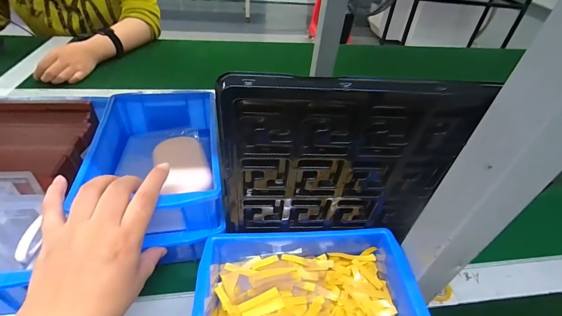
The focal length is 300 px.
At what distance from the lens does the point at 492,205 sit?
20.7 cm

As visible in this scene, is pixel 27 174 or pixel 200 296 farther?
pixel 27 174

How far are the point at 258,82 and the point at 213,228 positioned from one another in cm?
18.7

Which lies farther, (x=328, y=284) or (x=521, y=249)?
(x=521, y=249)

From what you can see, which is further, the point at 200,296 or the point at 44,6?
the point at 44,6

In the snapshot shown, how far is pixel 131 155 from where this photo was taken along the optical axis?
0.387m

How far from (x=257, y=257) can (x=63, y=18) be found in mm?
891

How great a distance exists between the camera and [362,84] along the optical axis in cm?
19.1

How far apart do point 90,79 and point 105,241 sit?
22.08 inches

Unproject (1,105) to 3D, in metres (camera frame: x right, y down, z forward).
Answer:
(-0.395, -0.074, 0.418)

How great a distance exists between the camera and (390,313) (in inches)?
11.28

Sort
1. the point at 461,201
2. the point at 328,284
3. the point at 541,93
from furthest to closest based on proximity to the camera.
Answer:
the point at 328,284 > the point at 461,201 > the point at 541,93

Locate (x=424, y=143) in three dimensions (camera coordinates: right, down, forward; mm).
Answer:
(115, -12, 237)

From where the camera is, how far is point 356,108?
21.3 centimetres

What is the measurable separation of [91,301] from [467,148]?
29.4cm

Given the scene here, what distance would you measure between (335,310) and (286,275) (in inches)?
2.26

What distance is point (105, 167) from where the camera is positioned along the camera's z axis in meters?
0.327

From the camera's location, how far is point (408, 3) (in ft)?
7.458

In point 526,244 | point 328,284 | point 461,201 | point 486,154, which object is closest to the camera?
point 486,154

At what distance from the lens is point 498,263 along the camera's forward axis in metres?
0.379

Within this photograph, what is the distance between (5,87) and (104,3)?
0.349 m

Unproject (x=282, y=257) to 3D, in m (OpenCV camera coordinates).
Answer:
(0.002, 0.109, 0.323)

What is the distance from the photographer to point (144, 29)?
786 mm
